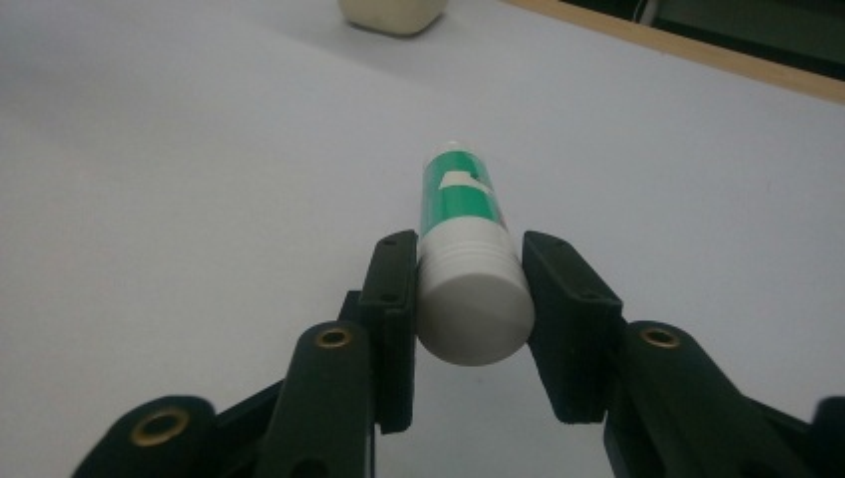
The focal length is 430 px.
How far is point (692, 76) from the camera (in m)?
0.339
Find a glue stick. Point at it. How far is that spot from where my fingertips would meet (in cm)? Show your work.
Where the fingertips would meet: at (456, 263), depth ≈ 11.2 cm
Glue stick: at (473, 295), depth ≈ 8.5 cm
Forward = object depth − fingertip depth = 8.5 − 11.2 = -2.7 cm
Right of the fingertips ≈ 0.1 cm
Down from the fingertips ≈ 0.5 cm
Straight-line distance = √(forward² + right² + down²) = √((-2.7)² + 0.1² + 0.5²) = 2.7 cm
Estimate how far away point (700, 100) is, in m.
0.315
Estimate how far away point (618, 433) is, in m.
0.068
